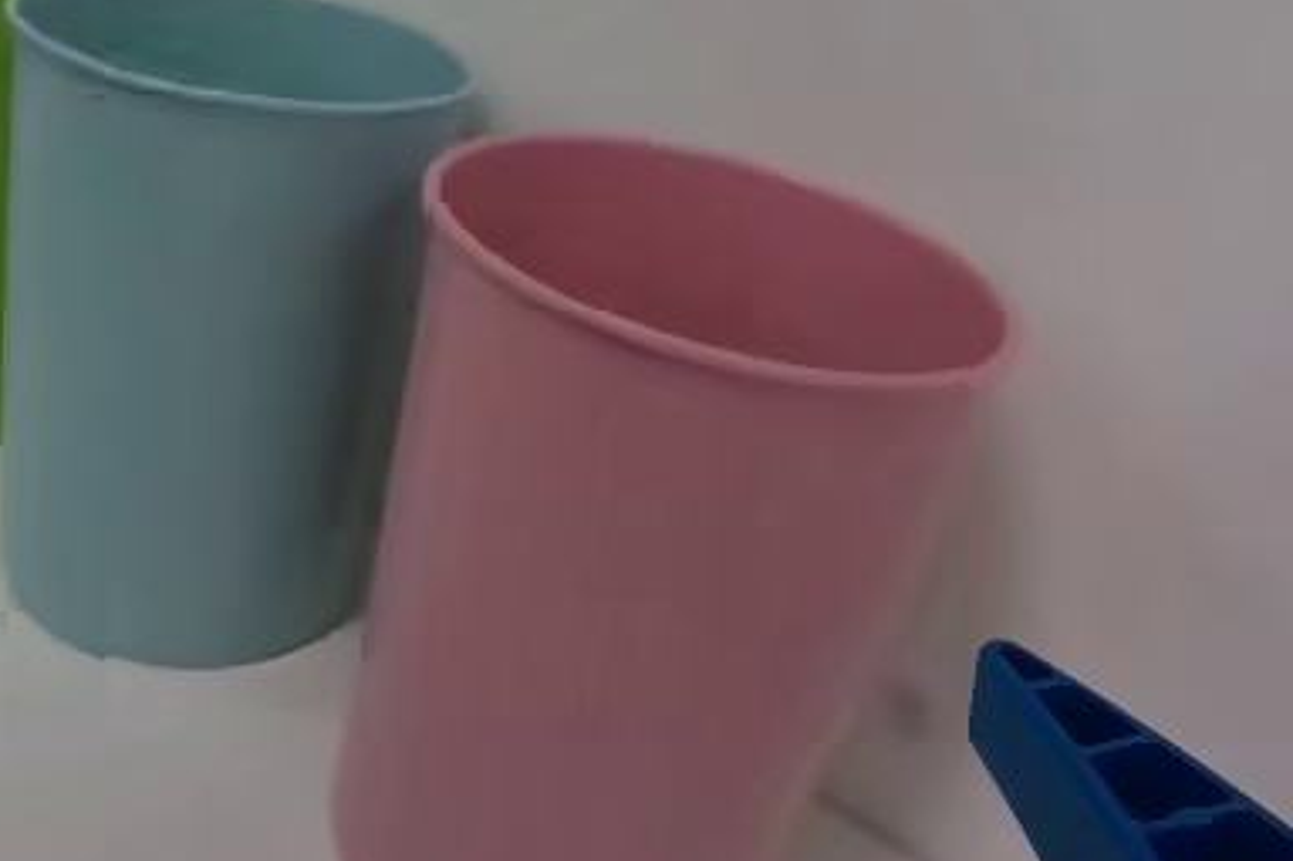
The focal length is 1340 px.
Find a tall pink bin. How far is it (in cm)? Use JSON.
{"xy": [653, 494], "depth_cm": 30.9}
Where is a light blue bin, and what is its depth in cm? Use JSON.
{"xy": [214, 254], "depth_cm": 41.6}
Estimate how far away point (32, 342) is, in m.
0.454
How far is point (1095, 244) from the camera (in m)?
0.397
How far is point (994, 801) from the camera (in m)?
0.454
